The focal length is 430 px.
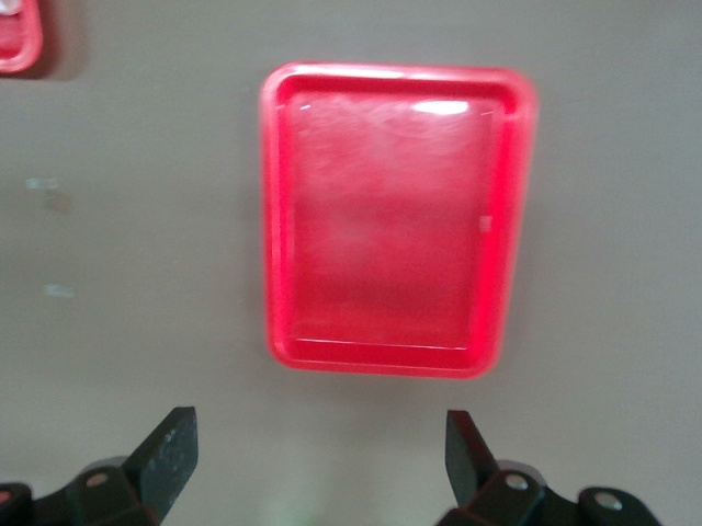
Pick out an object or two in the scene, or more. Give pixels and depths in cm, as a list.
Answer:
- tray (383, 218): 47.2 cm

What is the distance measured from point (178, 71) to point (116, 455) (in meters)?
0.519

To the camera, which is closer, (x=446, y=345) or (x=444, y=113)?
(x=444, y=113)

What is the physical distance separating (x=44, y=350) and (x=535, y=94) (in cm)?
66.4

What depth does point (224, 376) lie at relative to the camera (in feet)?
1.791

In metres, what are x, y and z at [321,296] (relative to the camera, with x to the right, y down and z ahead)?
(-0.038, 0.038, 0.504)

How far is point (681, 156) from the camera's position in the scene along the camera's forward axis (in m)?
0.436

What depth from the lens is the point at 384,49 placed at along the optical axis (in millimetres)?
422

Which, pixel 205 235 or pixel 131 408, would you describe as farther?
pixel 131 408

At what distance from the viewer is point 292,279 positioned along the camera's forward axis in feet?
1.635

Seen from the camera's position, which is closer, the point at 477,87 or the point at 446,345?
the point at 477,87

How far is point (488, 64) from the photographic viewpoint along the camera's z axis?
1.379ft

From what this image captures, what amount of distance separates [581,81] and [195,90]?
1.295 feet

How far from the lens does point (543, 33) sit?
0.410 m

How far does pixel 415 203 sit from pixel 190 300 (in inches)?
11.54

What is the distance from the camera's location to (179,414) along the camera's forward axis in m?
0.141

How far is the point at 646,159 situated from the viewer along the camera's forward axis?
439mm

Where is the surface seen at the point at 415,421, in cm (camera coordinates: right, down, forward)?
(8.0, 20.4, 55.1)
